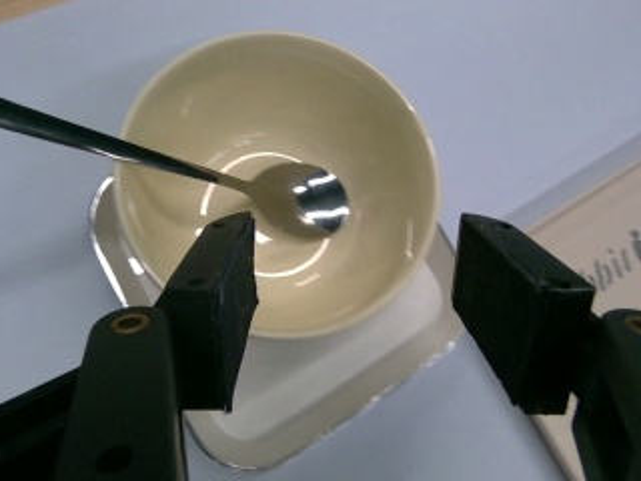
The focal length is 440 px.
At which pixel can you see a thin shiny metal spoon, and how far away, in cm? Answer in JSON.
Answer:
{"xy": [299, 197], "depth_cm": 21.2}

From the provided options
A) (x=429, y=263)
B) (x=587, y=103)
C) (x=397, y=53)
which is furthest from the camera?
(x=587, y=103)

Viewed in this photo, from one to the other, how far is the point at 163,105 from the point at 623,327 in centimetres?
15.9

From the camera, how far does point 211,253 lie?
86 mm

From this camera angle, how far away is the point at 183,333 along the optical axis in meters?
0.07

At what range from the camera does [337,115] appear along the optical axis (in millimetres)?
201

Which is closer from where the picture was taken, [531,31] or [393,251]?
[393,251]

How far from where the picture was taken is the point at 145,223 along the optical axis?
6.41 inches

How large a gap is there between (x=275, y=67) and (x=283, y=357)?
13.3cm

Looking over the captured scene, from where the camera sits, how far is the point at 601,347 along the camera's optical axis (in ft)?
0.23

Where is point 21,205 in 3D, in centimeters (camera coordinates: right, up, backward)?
(-14.3, 1.7, -20.3)

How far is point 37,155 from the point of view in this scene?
209 mm

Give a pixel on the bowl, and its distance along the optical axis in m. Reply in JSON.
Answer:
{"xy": [289, 121], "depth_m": 0.210}

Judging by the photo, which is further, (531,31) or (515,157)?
(531,31)

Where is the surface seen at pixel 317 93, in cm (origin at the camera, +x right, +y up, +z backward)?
(-0.1, 6.6, -19.5)

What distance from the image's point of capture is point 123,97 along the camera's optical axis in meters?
0.22

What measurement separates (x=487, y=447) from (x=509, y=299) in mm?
183

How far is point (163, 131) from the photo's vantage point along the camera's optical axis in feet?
0.56

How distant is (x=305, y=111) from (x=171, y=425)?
175 millimetres
